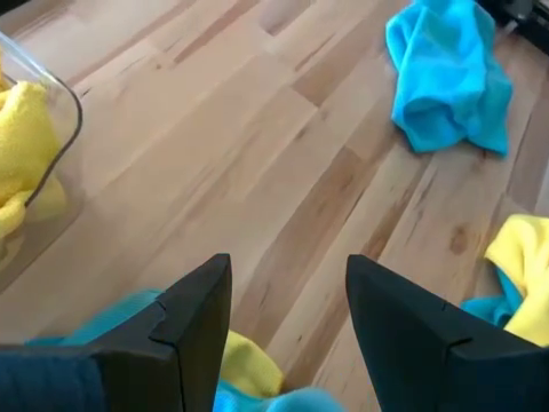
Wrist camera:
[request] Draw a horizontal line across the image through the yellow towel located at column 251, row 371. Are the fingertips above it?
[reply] yes
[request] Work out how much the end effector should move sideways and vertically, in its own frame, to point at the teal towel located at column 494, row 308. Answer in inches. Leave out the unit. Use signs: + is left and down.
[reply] -8.2, 5.8
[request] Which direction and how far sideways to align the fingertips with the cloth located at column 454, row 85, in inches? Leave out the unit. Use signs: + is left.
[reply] -8.2
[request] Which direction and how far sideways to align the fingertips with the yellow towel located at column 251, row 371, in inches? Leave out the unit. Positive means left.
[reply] 0.7
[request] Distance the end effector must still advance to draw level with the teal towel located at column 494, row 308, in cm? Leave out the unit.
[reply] 19.5
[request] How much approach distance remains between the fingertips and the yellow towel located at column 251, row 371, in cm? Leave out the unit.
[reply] 11.1
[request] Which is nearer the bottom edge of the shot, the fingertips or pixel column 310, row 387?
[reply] pixel column 310, row 387
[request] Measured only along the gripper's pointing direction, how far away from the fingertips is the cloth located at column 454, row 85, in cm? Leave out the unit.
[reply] 34.4
